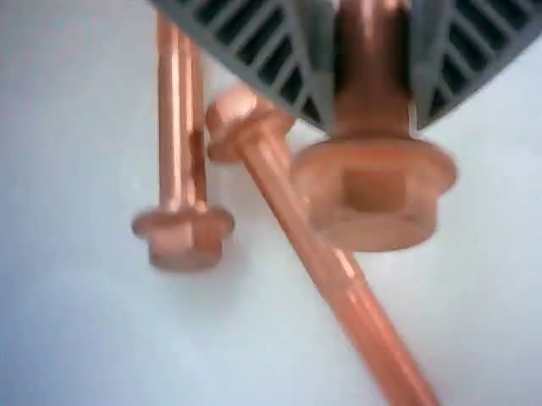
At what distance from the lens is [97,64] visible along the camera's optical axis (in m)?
0.162

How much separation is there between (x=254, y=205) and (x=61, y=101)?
97 millimetres

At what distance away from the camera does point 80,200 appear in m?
0.180

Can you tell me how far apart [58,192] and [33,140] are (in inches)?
0.98

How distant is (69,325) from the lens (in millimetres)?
202

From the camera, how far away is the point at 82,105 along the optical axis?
167 mm

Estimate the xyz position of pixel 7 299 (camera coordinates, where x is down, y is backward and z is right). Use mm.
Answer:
(49, -194, -133)

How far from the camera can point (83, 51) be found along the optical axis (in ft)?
0.523

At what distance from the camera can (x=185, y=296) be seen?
203mm

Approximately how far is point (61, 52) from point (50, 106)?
0.078 feet

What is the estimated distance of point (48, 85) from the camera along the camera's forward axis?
0.163 metres

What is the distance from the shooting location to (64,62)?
160mm

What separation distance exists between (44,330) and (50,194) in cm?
7.7

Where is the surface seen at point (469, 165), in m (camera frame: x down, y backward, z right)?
(-0.019, -0.194, 0.100)
